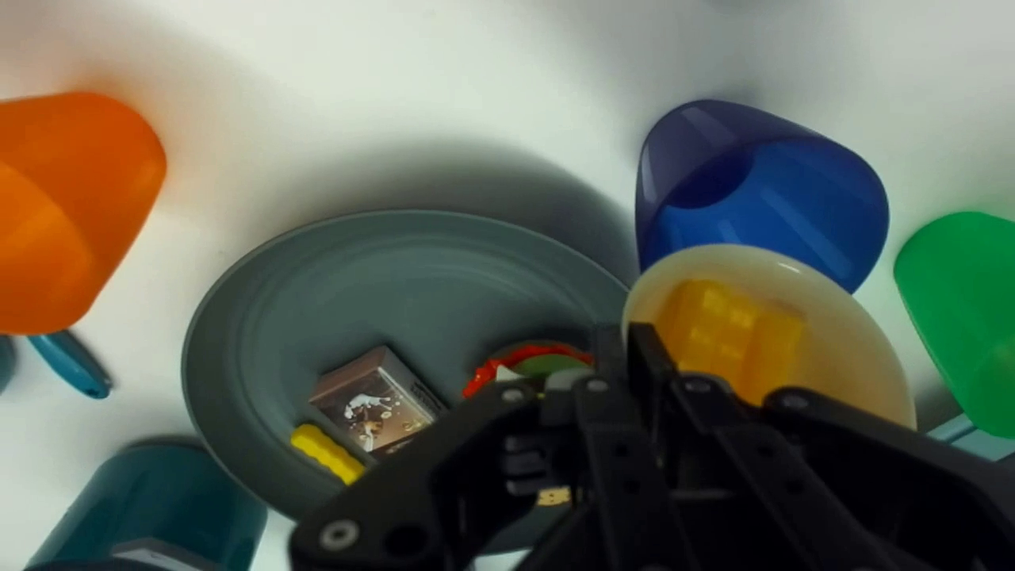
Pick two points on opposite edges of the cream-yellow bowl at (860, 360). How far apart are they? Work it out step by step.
Real size ≈ 8.1 cm
Opposite edges: (646, 272), (912, 397)
Size in pixels = sqrt((912 - 646)^2 + (397 - 272)^2) = 294 px
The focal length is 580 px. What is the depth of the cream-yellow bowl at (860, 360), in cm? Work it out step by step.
Depth = focal length * real size / size in pixels = 580 * 8.1 / 294 = 16.0 cm
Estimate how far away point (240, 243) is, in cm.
28.4
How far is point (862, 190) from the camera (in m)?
0.19
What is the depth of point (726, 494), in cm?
9.6
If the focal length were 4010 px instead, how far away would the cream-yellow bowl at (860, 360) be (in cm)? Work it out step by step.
Depth = focal length * real size / size in pixels = 4010 * 8.1 / 294 = 110.5 cm
